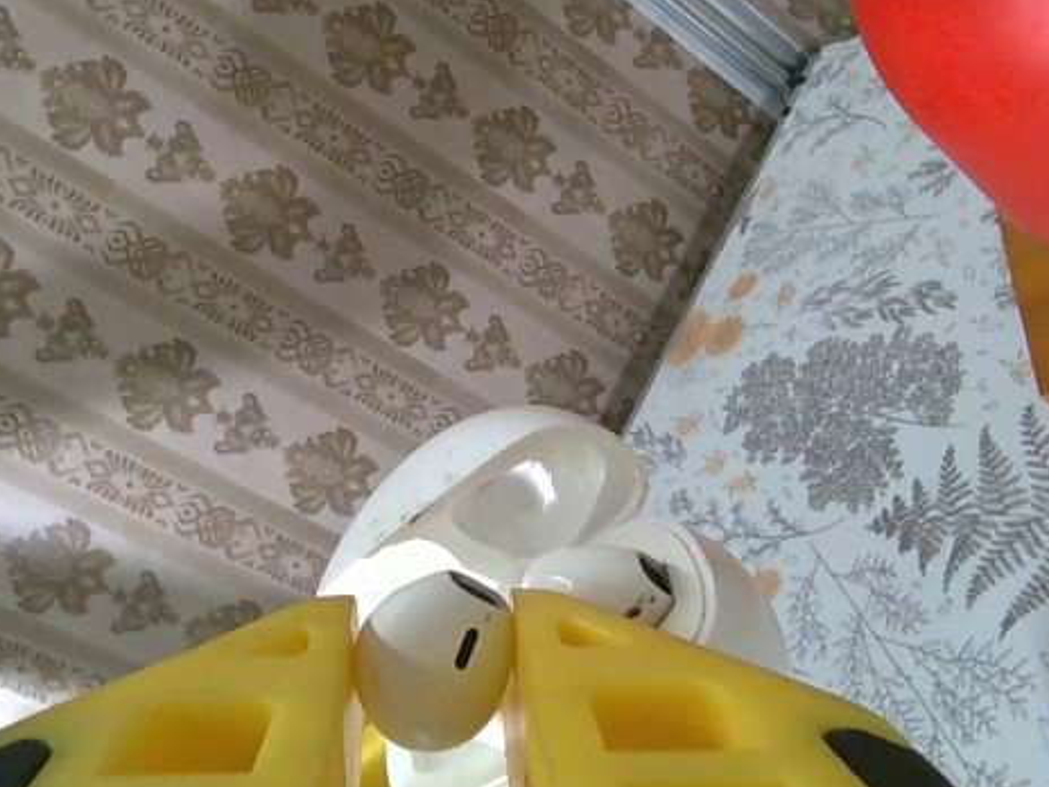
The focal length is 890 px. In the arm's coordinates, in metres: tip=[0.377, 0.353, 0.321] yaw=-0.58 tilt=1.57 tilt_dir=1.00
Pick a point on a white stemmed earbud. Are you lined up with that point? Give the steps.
White stemmed earbud: pixel (432, 661)
Where the gripper would land if it went straight down: below the picture
Error right in the picture ≈ 0.006 m
Error up in the picture ≈ -0.011 m, after correcting for the viewing angle (in raw pixels, the point is above the landing spot)
Picture right, in the arm's axes = (cos(yaw), sin(yaw)) = (cos(-0.58), sin(-0.58)) = (0.836, -0.548)
Picture up, in the arm's axes = (-sin(yaw), cos(yaw)) = (0.548, 0.836)
Move = error right × picture right + error up × picture up = 0.006 × (0.836, -0.548) + (-0.011) × (0.548, 0.836) = (-0.001, -0.012) m
Goal = tip + move = (0.377, 0.353) + (-0.001, -0.012) = (0.376, 0.341) m
Distance to move = √((-0.001)² + (-0.012)²) = 0.012 m
Lined up (within 0.02 m)? 0.012 < 0.02, so yes
